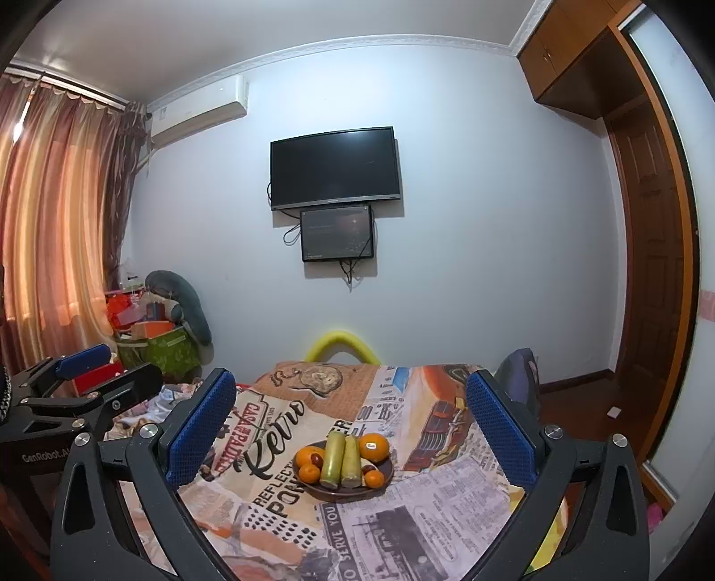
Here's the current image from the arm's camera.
Which one is more distant from the lens: the sticks at x=333, y=462 or pixel x=285, y=325?
Answer:
Pixel x=285, y=325 is farther.
Estimate the real-world distance between the sticks at x=333, y=462 and pixel x=290, y=157.
Answer:
~1.52 meters
Pixel x=391, y=220 — depth?
Answer:
I'd estimate 1.49 meters.
Report the depth value at pixel x=441, y=290.
Answer:
I'd say 1.50 meters.
Please report the distance between the lens and pixel x=290, y=157.
Answer:
It's about 1.44 meters away.
What depth would a depth sensor at the camera report for pixel x=261, y=214?
Answer:
About 1.57 meters from the camera.
